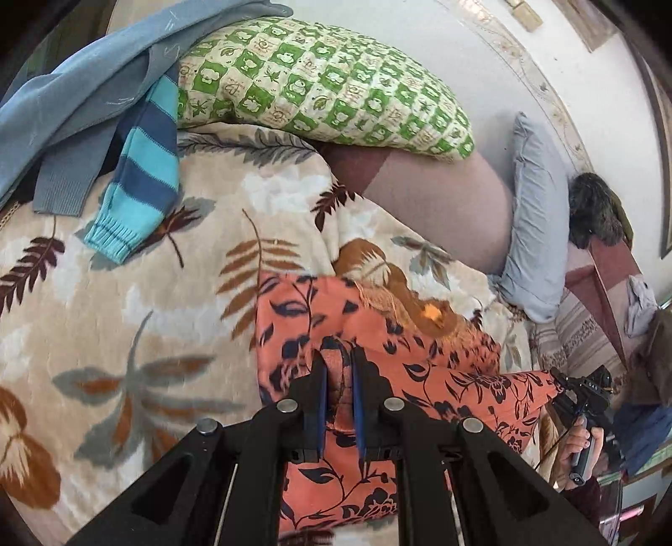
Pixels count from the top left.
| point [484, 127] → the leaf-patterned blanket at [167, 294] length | 0.88 meters |
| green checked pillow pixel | [328, 84] |
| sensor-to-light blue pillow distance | 0.50 meters |
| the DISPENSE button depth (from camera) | not in the image |
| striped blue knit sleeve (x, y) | [143, 168] |
